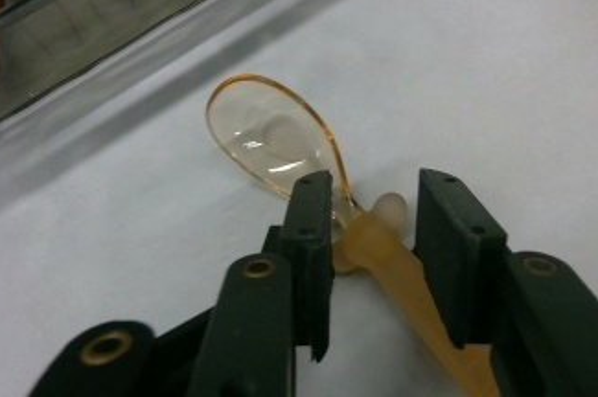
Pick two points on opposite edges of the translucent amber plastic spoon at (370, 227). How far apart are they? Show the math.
Physical size ≈ 2.6 cm
Opposite edges: (335, 263), (400, 198)
Apparent size = √((400 - 335)² + (263 - 198)²) = 92 px
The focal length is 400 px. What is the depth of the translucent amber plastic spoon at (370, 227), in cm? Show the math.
Depth = focal length × physical size / apparent size = 400 × 2.6 / 92 = 11.3 cm
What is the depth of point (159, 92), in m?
0.12
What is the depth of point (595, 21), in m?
0.13
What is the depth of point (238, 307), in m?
0.06
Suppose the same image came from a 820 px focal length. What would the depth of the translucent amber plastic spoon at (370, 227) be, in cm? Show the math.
Depth = focal length × physical size / apparent size = 820 × 2.6 / 92 = 23.2 cm
